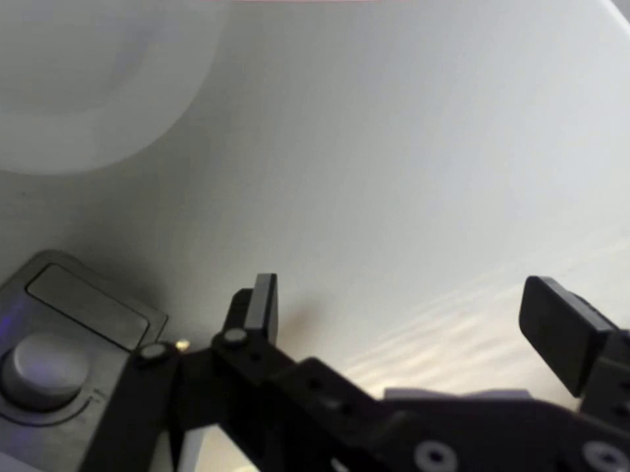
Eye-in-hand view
Query: If I drew a straight line from point x=170, y=249 to the control knob located at x=42, y=370, how long would it be?
a) 0.204 meters b) 0.431 meters c) 0.097 meters
Result: c) 0.097 meters
Query: Tell me the distance from the camera to the control knob located at x=42, y=370.
a) 0.374 meters b) 0.176 meters
Result: b) 0.176 meters
Query: If I'm looking through this camera, how far away is point x=78, y=311?
a) 0.031 meters b) 0.222 meters c) 0.115 meters d) 0.059 meters
Result: b) 0.222 meters
Query: Tell me the distance from the viewpoint to point x=319, y=261.
a) 0.112 meters b) 0.261 meters c) 0.073 meters d) 0.171 meters
Result: b) 0.261 meters
Query: Of point x=170, y=249 and point x=428, y=35, which has the smaller depth?
a) point x=428, y=35 b) point x=170, y=249
Result: a) point x=428, y=35
Query: Identify the one closer to the camera: point x=389, y=255 or point x=39, y=278.
a) point x=39, y=278 b) point x=389, y=255
Result: a) point x=39, y=278
Query: Point x=584, y=54 — depth?
a) 0.210 meters b) 0.299 meters
Result: a) 0.210 meters
Query: What's the spatial distance between point x=584, y=54 and point x=319, y=261?
a) 0.318 meters b) 0.165 meters
Result: b) 0.165 meters
